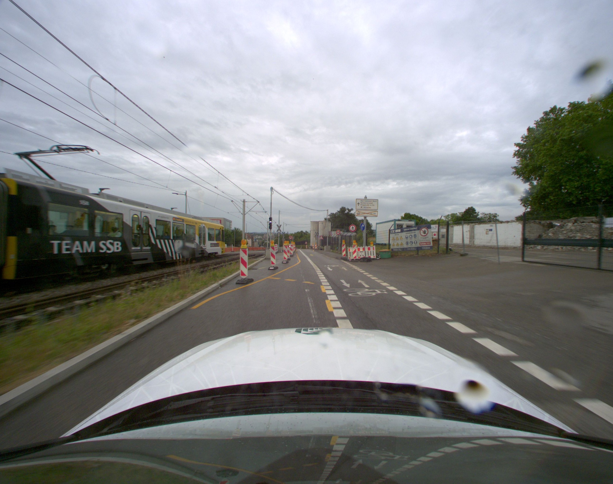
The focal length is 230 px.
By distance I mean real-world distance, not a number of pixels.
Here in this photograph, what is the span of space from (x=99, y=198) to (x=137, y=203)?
2.28 meters

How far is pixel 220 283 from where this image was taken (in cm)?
809

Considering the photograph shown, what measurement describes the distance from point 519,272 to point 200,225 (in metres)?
20.1

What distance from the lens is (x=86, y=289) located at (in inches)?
325

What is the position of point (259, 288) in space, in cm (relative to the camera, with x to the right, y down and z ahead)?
(-166, 155, 746)

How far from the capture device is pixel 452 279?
330 inches

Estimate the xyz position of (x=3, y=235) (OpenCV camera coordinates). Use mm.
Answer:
(-9099, -142, 6793)

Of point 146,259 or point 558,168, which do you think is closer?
point 146,259

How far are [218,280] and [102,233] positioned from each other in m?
6.99

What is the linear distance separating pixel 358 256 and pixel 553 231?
56.7ft

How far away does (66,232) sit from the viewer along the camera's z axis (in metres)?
10.6

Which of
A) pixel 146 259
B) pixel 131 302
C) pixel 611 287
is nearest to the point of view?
pixel 131 302

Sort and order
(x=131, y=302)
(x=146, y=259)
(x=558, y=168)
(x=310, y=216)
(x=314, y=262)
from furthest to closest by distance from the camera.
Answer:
1. (x=310, y=216)
2. (x=558, y=168)
3. (x=314, y=262)
4. (x=146, y=259)
5. (x=131, y=302)

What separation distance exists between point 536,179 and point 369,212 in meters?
42.4

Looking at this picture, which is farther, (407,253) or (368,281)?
(407,253)

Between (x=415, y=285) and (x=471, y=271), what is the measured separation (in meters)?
3.33

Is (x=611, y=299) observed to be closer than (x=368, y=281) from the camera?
Yes

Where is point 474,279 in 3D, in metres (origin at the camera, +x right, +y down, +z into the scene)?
(5.70, 1.34, 8.00)

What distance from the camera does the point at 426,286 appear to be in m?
7.44

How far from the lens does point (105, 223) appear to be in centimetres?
1106

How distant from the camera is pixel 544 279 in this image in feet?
23.1

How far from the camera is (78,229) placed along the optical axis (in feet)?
36.3

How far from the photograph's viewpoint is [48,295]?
283 inches
